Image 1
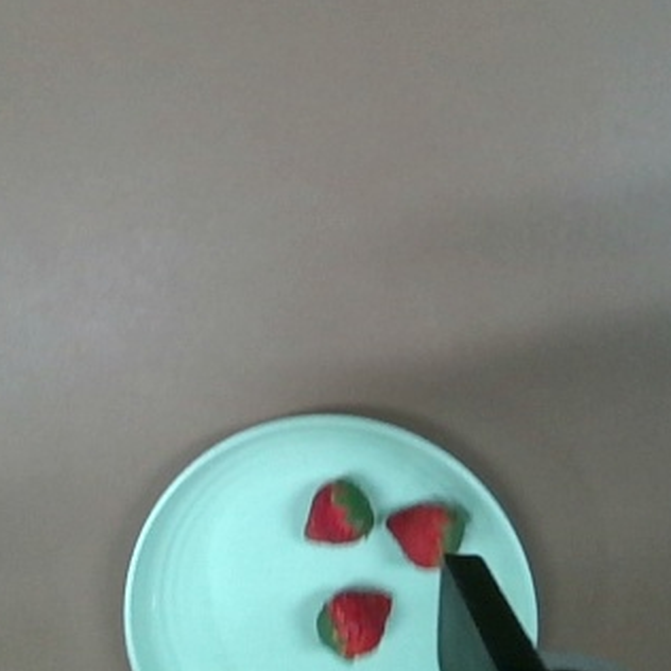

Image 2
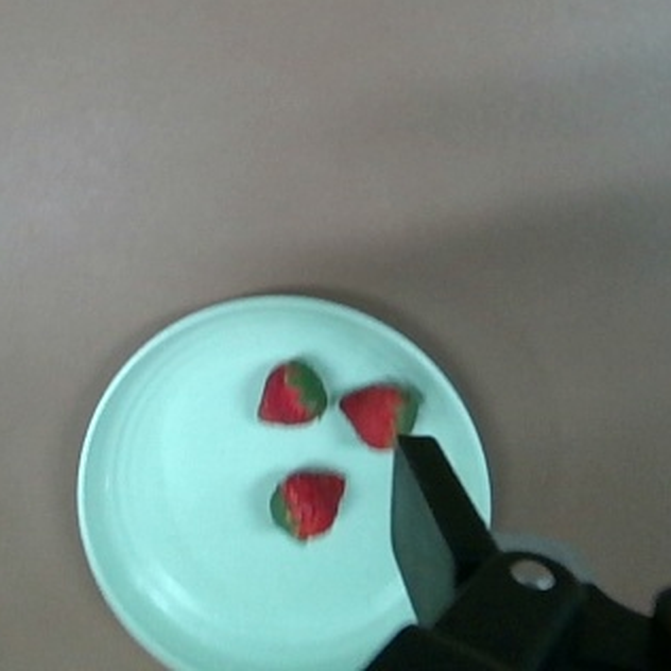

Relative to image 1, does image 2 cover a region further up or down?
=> down
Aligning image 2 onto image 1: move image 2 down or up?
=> down
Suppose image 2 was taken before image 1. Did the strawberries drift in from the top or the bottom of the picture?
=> the top
